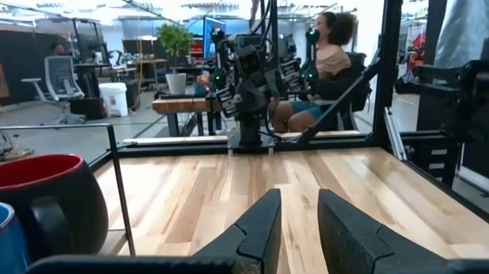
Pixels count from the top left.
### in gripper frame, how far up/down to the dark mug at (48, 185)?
down 0.048 metres

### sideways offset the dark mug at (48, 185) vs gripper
left 0.198 metres

